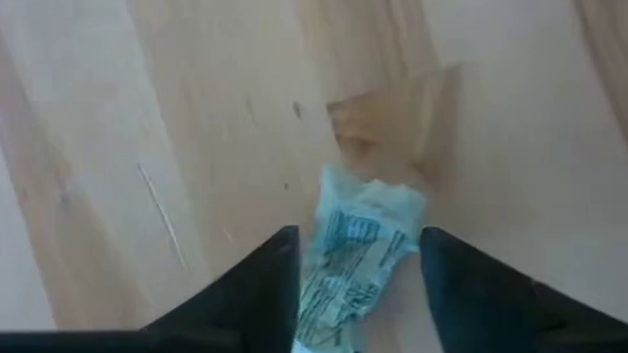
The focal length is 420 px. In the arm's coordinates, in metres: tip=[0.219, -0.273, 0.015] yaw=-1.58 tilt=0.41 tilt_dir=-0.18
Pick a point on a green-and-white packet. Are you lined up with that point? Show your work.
Green-and-white packet: at (354, 265)
Spot straight below the gripper: (363, 245)
Error right in the picture ≈ -0.003 m
Error up in the picture ≈ -0.004 m
Picture right, in the arm's axes = (cos(yaw), sin(yaw)) = (cos(-1.58), sin(-1.58)) = (-0.009, -1.000)
Picture up, in the arm's axes = (-sin(yaw), cos(yaw)) = (1.000, -0.009)
Move = error right × picture right + error up × picture up = -0.003 × (-0.009, -1.000) + (-0.004) × (1.000, -0.009) = (-0.004, 0.003) m
Target = tip + move = (0.219, -0.273) + (-0.004, 0.003) = (0.215, -0.270) m
Length of the move = √((-0.004)² + 0.003²) = 0.005 m
Lined up (within 0.02 m)? 0.005 < 0.02, so yes
